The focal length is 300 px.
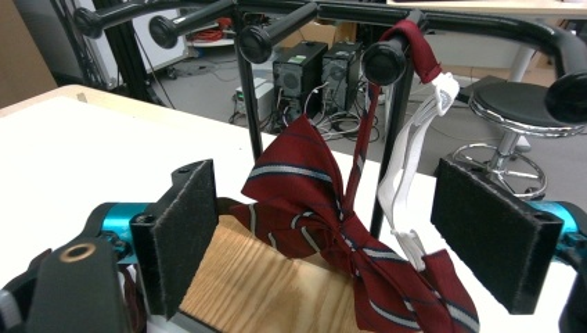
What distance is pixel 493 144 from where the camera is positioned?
4.987 feet

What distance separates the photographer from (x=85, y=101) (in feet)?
1.786

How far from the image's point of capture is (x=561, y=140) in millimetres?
1527

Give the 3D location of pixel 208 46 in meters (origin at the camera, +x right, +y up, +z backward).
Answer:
(-0.768, 1.081, -2.717)

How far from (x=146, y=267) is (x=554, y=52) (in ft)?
0.421

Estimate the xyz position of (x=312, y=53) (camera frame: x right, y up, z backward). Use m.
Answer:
(0.098, 0.583, -1.558)

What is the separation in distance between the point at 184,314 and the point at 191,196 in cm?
13.7

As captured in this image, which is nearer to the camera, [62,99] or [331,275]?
[331,275]

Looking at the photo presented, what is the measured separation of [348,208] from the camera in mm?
153

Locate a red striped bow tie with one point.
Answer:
(312, 201)

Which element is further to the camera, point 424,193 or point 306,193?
point 424,193

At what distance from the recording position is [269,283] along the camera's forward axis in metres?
0.223

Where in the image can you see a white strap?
(407, 160)

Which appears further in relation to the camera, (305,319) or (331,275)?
(331,275)

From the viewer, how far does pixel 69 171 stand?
35.1 cm

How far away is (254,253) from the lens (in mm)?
245

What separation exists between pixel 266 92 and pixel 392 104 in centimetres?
157.1

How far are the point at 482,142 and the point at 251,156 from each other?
1566 millimetres

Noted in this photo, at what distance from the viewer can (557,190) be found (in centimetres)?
123.6
